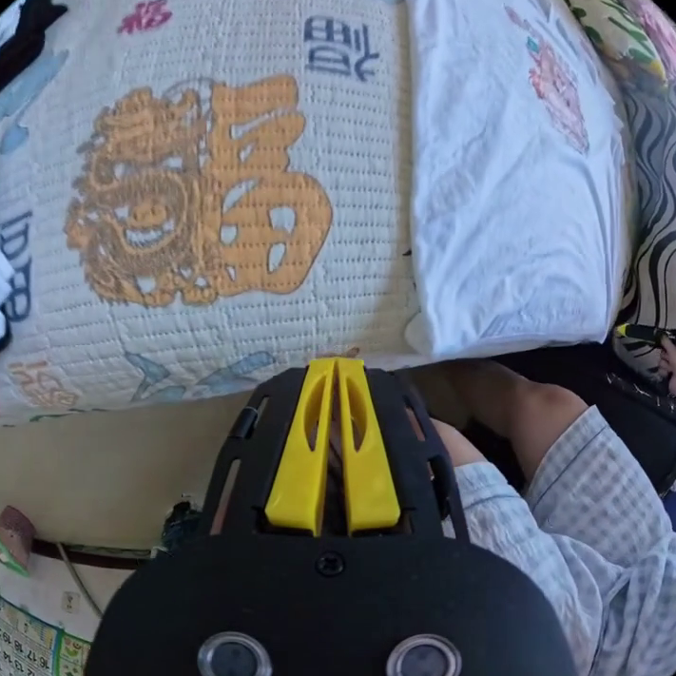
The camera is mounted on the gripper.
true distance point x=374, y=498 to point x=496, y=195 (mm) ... 323
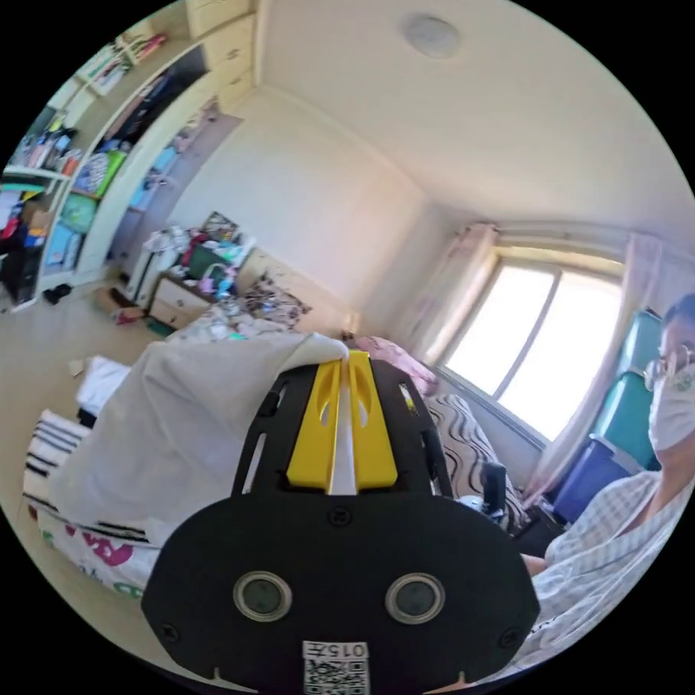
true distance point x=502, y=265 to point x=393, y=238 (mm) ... 1572
